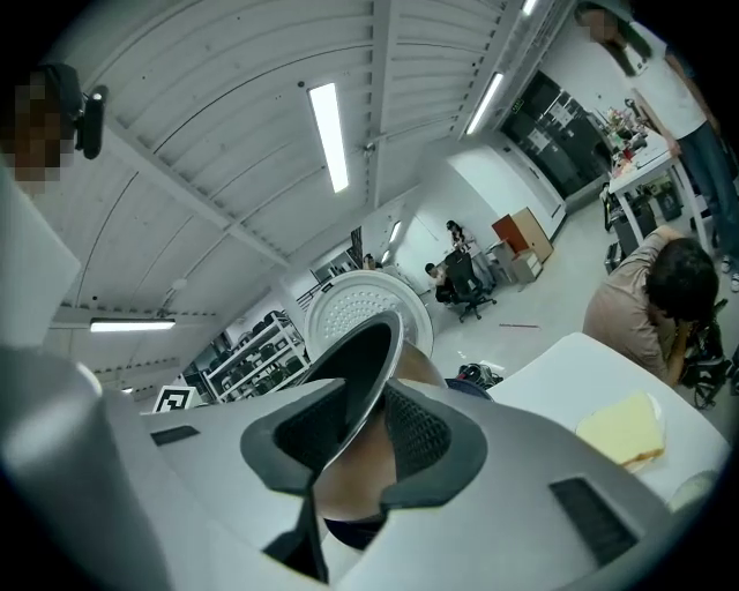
[request] At what distance from the camera does the spot at pixel (230, 307) appear? (in feet)
[reply] roughly 9.8 feet
[request] At what distance from the camera does the spot at pixel (301, 184) appear? (in feet)
[reply] roughly 6.3 feet
[request] At what distance from the camera does the spot at pixel (460, 342) appear? (in feet)
[reply] roughly 7.1 feet
